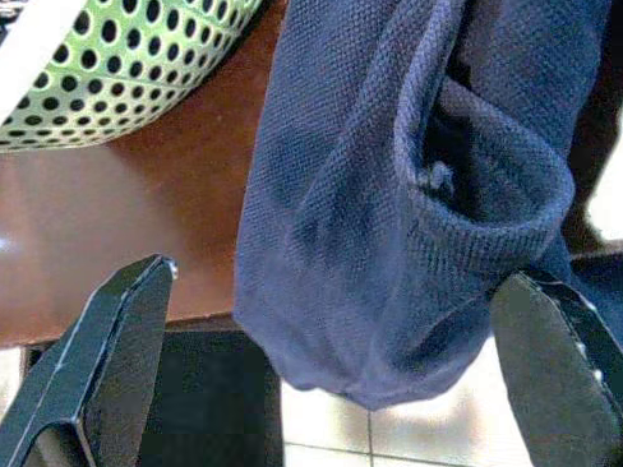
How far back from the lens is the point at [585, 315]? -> 8.2 centimetres
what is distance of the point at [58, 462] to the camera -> 6.6 centimetres
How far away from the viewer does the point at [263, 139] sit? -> 15.9 centimetres
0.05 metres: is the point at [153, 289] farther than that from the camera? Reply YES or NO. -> YES
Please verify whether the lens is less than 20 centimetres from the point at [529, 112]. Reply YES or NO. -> YES
